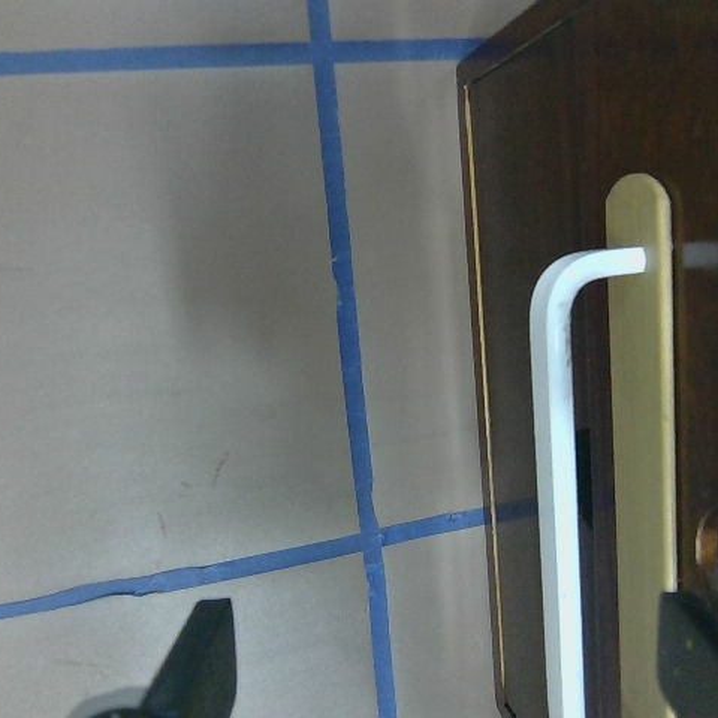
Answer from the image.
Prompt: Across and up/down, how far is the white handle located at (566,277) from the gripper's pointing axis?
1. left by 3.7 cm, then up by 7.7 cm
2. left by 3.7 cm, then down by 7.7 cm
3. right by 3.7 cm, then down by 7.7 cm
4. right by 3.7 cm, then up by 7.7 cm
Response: 4. right by 3.7 cm, then up by 7.7 cm

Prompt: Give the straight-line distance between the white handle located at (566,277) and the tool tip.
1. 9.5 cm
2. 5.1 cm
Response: 1. 9.5 cm

